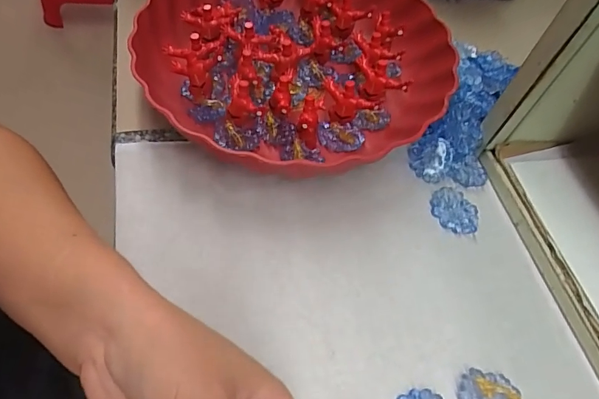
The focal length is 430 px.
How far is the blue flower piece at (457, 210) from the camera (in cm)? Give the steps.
Edges: (434, 190), (475, 233)
Actual span ~ 4.2 cm
Span in pixels = sqrt((475 - 434)**2 + (233 - 190)**2) = 59 px
Distance = focal length * actual span / span in pixels = 430 * 4.2 / 59 = 30.6 cm
